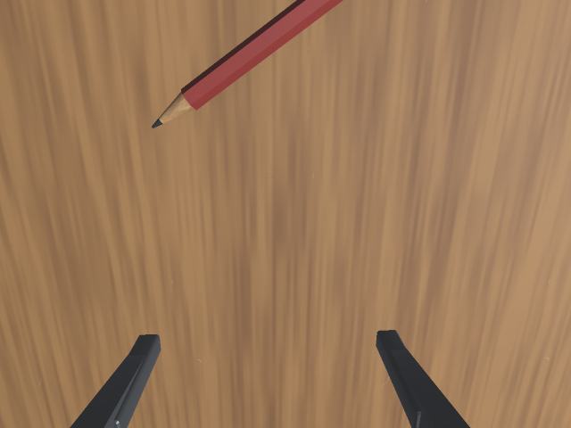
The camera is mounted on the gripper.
Q: Depth order question: does the spot at pixel (250, 326) come after the spot at pixel (25, 150) going away from the camera?
1) No
2) Yes
A: 2) Yes
Q: Depth order question: does the pencil located at (246, 56) come after the spot at pixel (166, 214) going away from the camera?
1) No
2) Yes
A: 1) No
Q: Depth order question: does the spot at pixel (231, 402) come after the spot at pixel (31, 187) going away from the camera?
1) Yes
2) No
A: 1) Yes
Q: How far into the scene is the spot at pixel (355, 362), counting from the camera?
1) 4 in
2) 8 in
A: 2) 8 in
Q: How far is the spot at pixel (321, 262) from where the picture was taken?
1) 3 in
2) 14 in
3) 7 in
A: 3) 7 in
Q: What is the Euclidean distance between the spot at pixel (231, 402) and the pencil located at (246, 56)?
1) 7 in
2) 13 in
3) 4 in
4) 2 in
A: 1) 7 in
